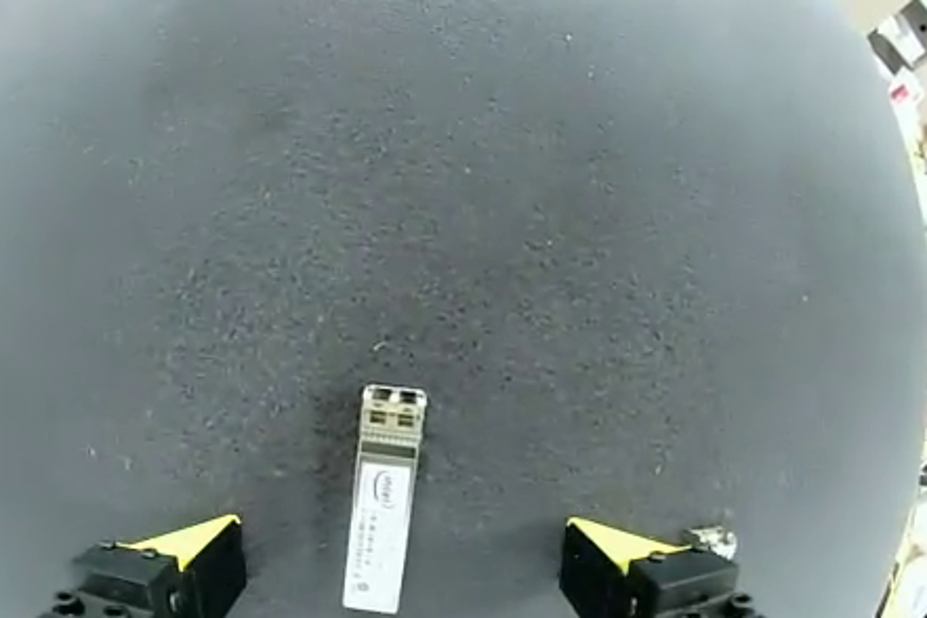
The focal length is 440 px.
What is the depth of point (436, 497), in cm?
10.2
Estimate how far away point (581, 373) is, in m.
0.102
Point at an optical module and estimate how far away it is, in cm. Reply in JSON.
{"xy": [383, 497], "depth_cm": 9.5}
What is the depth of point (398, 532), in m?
0.095
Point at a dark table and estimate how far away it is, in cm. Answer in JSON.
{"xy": [339, 165], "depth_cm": 10.6}
